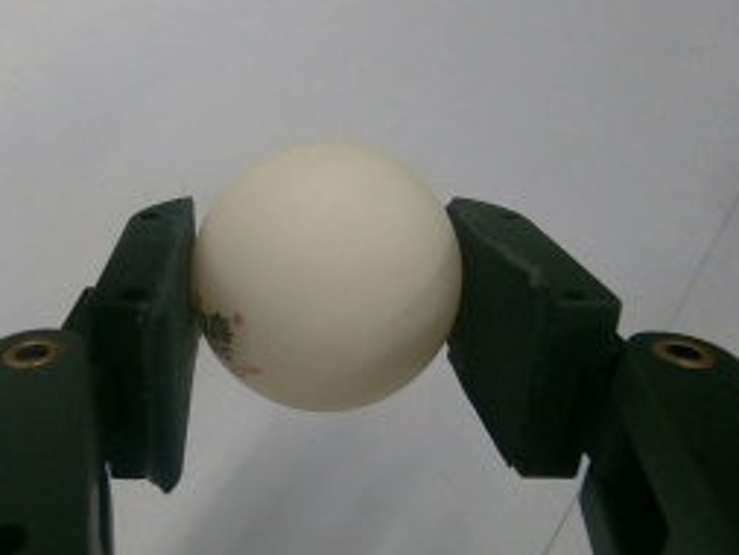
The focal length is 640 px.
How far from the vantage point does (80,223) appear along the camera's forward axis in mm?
188

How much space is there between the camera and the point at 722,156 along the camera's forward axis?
26.1cm

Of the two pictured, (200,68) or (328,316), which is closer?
(328,316)

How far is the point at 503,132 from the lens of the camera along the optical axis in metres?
0.245

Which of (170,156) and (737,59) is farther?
(737,59)

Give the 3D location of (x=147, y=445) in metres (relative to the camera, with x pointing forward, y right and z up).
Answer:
(0.081, -0.030, -0.023)

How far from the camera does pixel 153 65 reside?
22.5 cm

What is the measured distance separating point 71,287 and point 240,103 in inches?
3.58

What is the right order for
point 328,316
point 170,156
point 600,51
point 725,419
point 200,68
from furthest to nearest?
point 600,51, point 200,68, point 170,156, point 328,316, point 725,419

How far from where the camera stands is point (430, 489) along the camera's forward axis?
17.3cm

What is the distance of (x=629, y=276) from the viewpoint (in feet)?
0.736

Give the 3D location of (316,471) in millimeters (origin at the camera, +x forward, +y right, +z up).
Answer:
(168, -14, -52)

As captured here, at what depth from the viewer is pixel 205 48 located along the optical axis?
0.770ft

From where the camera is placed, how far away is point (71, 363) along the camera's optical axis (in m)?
0.071

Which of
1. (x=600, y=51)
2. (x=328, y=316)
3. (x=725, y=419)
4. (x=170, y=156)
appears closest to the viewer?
(x=725, y=419)

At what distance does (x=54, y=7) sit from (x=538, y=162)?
7.46 inches

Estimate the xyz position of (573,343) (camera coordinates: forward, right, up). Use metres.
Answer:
(0.085, 0.026, -0.009)

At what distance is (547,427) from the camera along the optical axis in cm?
9.0

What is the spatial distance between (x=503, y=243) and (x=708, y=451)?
0.041 meters

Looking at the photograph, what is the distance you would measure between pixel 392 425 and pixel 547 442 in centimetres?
9.2

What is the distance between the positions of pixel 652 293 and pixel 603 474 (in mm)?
154

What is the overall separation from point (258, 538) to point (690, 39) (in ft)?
0.882

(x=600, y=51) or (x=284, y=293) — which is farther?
(x=600, y=51)
